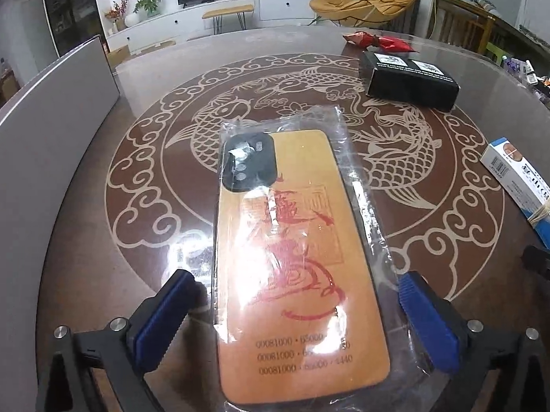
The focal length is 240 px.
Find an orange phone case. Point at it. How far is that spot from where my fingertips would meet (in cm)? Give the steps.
Where the fingertips would meet: pixel (295, 267), depth ≈ 13.1 cm
Orange phone case: pixel (300, 326), depth ≈ 9.2 cm
Forward = object depth - fingertip depth = 9.2 - 13.1 = -3.9 cm
Right of the fingertips ≈ 0.2 cm
Down from the fingertips ≈ 1.6 cm
Straight-line distance = √(forward² + right² + down²) = √((-3.9)² + 0.2² + 1.6²) = 4.2 cm
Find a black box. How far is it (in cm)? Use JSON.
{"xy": [388, 76], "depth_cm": 20.0}
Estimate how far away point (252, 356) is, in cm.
8.4
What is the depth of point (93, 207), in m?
0.142
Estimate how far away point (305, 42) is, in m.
0.334
